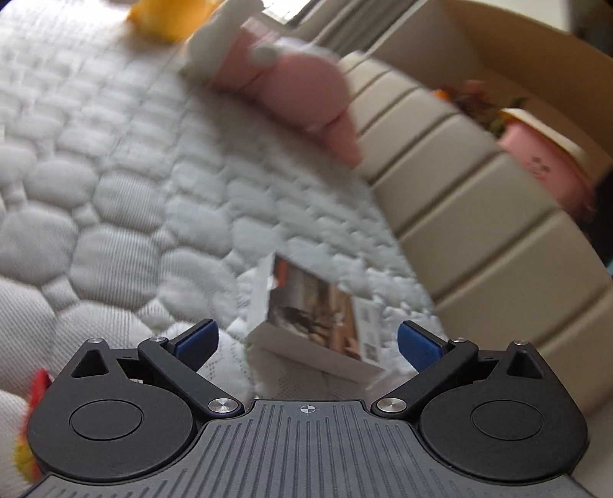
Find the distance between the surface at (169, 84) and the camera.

about 16.1 inches

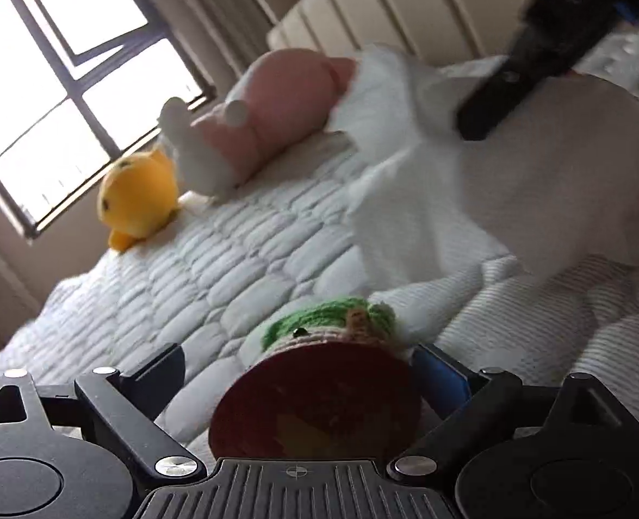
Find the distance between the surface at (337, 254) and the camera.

about 12.4 inches

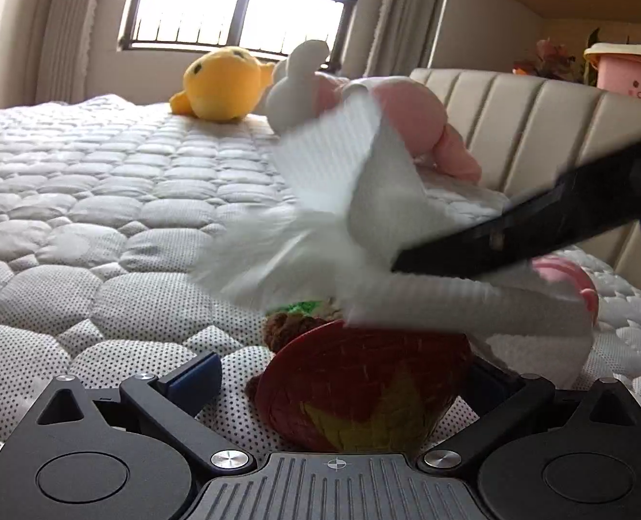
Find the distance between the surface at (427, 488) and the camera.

about 2.0 inches

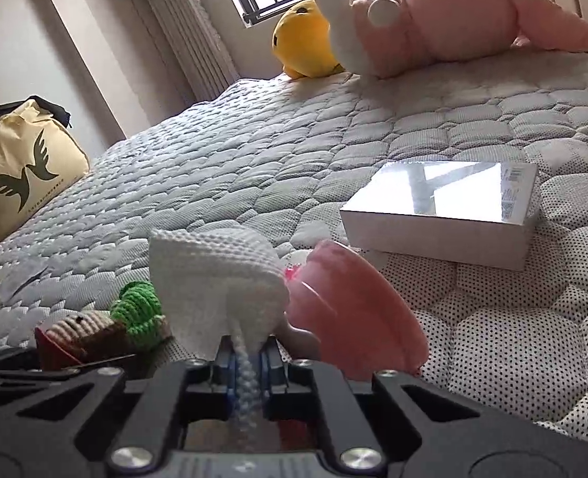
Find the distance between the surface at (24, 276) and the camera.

about 21.8 inches

